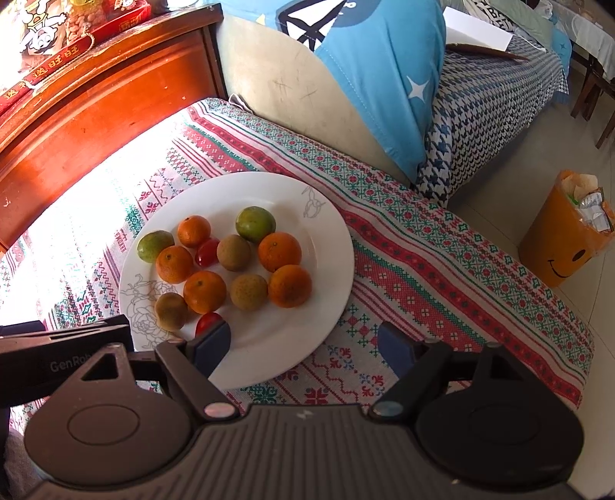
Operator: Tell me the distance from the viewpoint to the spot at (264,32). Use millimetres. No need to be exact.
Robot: 248
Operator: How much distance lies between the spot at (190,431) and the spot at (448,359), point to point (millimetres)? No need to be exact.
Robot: 74
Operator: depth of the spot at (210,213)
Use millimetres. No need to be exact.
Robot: 260
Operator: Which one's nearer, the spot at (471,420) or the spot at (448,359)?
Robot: spot at (471,420)
